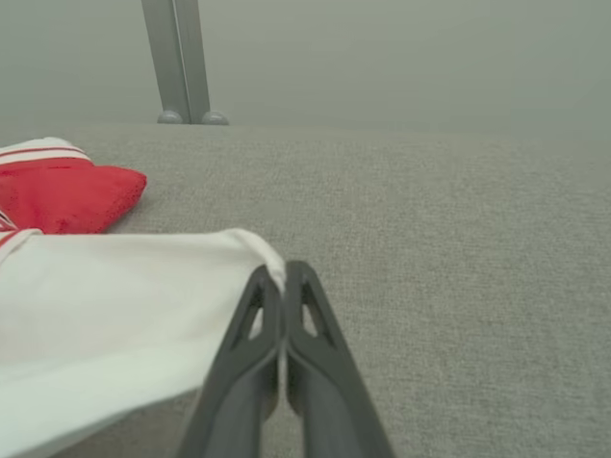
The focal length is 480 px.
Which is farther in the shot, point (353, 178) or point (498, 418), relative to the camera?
point (353, 178)

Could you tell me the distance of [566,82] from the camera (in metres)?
0.60

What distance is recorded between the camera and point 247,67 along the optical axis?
63.0 cm

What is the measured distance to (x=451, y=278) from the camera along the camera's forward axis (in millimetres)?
225

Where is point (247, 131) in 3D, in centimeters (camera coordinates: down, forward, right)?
(-7.5, 36.3, -4.5)

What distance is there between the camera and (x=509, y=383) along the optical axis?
184mm

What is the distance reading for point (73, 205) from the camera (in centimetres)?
22.8

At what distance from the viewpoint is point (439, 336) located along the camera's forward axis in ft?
0.65

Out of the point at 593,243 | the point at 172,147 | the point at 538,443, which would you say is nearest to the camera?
the point at 538,443

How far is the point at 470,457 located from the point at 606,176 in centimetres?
23.1

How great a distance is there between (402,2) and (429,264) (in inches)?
17.22

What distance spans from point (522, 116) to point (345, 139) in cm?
39.2

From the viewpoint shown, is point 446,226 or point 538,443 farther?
point 446,226

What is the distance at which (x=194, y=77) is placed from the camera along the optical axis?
645mm

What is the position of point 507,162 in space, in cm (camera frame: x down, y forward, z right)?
(-4.4, 32.3, 13.2)

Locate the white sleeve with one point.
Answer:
[111,297]

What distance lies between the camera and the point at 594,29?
1.853 ft

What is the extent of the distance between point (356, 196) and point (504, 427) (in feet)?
0.48
